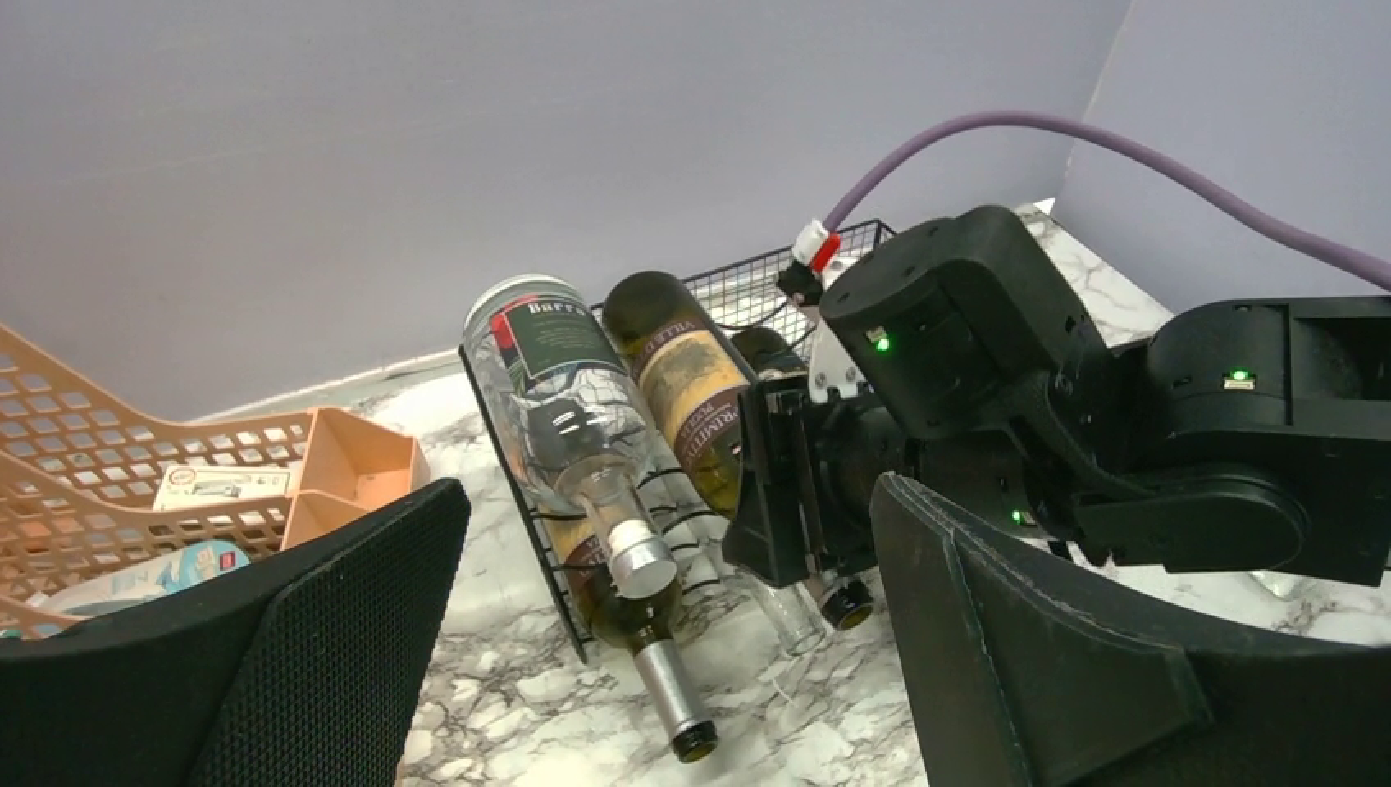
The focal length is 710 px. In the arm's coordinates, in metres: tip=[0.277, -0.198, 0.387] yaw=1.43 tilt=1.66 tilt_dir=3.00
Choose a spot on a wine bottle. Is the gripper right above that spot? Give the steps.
Wine bottle: at (842, 597)
Where the gripper would land: below the image
Offset right in the image ~ 0.084 m
Offset up in the image ~ 0.095 m
Image right, in the arm's axes = (cos(yaw), sin(yaw)) = (cos(1.43), sin(1.43)) = (0.140, 0.990)
Image up, in the arm's axes = (-sin(yaw), cos(yaw)) = (-0.990, 0.140)
Move = offset right * image right + offset up * image up = 0.084 * (0.140, 0.990) + 0.095 * (-0.990, 0.140) = (-0.082, 0.096) m
Target = tip + move = (0.277, -0.198) + (-0.082, 0.096) = (0.195, -0.102) m
Length of the move = sqrt((-0.082)**2 + 0.096**2) = 0.126 m
Lined up (within 0.02 m)? 0.126 >= 0.02, so no
